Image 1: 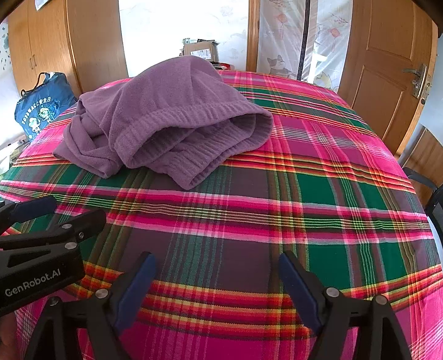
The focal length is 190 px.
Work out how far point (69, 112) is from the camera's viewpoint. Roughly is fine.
Roughly 36 centimeters.

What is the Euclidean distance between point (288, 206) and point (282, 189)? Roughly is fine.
Roughly 2 centimeters.

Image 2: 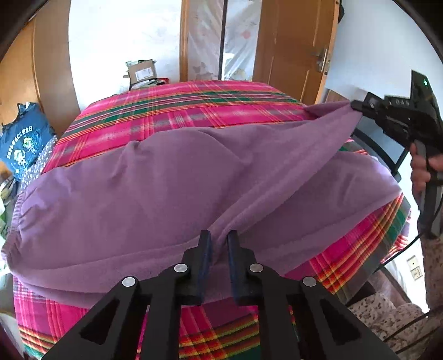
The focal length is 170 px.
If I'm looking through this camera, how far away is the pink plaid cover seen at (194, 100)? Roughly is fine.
Roughly 41 centimeters.

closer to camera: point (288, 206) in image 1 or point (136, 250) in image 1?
Point (136, 250) in image 1.

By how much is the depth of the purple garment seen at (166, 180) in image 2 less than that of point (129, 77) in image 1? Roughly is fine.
111 centimeters.

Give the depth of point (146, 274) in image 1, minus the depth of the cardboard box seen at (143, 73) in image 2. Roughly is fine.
-88 centimeters.

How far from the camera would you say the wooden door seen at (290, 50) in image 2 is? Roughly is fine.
Roughly 102 centimeters.

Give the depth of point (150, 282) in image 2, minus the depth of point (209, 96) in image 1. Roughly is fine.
-10 centimeters.

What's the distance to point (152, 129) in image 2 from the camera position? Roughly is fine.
Roughly 29 centimeters.

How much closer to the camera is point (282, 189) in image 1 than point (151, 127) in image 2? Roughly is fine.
13 centimeters.

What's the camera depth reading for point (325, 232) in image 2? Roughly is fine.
Roughly 16 centimeters.

